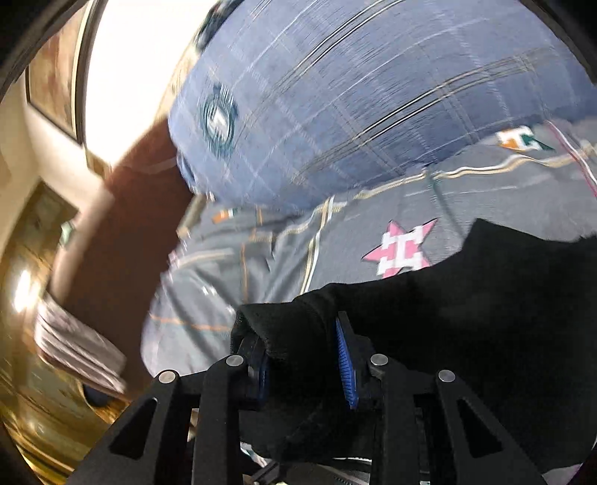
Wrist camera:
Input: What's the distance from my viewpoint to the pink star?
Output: 24.9 cm.
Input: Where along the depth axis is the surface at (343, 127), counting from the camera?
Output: 32.0 cm.
